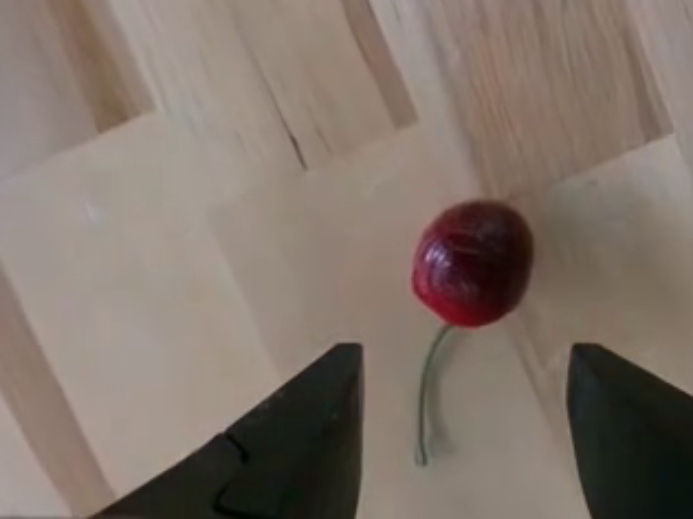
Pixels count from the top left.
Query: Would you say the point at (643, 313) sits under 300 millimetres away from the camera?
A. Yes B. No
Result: A. Yes
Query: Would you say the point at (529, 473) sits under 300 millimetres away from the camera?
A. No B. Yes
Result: B. Yes
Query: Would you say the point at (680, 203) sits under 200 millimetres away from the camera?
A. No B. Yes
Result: B. Yes
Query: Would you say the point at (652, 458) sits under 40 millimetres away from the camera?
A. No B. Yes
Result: A. No
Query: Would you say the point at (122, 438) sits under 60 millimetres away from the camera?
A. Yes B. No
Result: B. No
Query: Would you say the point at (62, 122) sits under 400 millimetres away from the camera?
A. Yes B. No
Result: A. Yes
